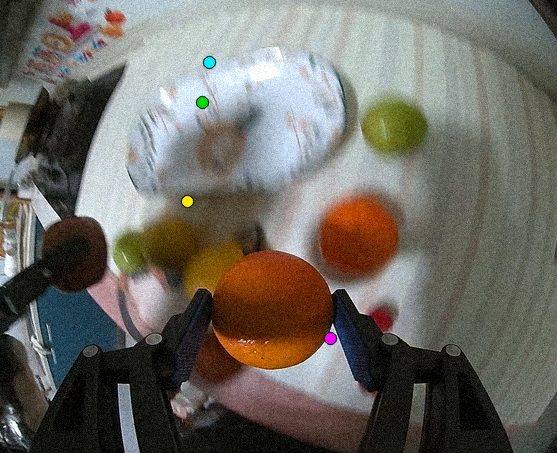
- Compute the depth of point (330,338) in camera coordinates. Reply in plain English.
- The scene depth at point (330,338) is 18.8 centimeters.
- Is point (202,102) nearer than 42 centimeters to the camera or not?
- yes
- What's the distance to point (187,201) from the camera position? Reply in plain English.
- In camera coordinates, point (187,201) has a depth of 24.5 centimeters.
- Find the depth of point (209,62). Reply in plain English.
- Seen from the camera, point (209,62) lies at a depth of 25.8 centimeters.
